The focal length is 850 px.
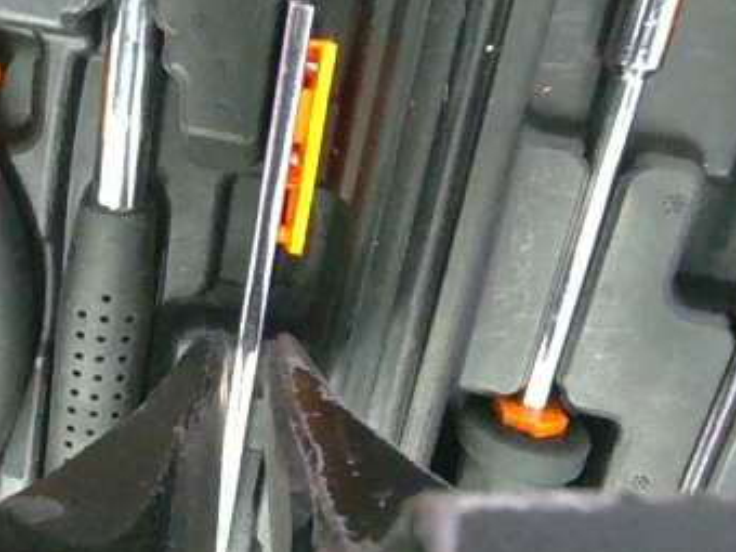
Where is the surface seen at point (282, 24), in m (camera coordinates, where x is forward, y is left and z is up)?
(0.136, 0.014, 0.041)

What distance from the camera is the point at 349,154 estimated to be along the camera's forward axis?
5.61 inches

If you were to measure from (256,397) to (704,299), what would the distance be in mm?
84

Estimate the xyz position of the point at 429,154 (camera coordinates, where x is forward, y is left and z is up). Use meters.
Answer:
(0.139, -0.010, 0.020)

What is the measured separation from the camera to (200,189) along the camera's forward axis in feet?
0.529

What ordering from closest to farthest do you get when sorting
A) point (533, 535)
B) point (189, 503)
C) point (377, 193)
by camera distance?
point (533, 535)
point (189, 503)
point (377, 193)

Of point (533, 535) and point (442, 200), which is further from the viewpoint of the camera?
point (442, 200)

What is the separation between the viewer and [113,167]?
0.148 metres

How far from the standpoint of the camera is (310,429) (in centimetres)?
9.8

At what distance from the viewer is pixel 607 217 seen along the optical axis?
15.3cm

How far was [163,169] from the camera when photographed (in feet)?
0.518

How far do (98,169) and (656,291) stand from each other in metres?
0.102

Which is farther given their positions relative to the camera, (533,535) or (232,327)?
(232,327)

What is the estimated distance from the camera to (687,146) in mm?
156

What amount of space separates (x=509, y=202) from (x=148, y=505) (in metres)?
0.093

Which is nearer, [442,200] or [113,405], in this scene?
[442,200]

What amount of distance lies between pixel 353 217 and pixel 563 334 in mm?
46

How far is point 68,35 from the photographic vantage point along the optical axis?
5.57 inches

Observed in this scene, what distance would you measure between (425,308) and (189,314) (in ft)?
0.162

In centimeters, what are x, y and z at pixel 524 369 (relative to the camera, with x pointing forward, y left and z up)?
(16.3, -2.8, -1.7)

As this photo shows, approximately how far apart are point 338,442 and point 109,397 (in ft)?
0.272

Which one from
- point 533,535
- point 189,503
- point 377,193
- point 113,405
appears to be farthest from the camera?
point 113,405

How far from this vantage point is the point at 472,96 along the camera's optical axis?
13.6 centimetres
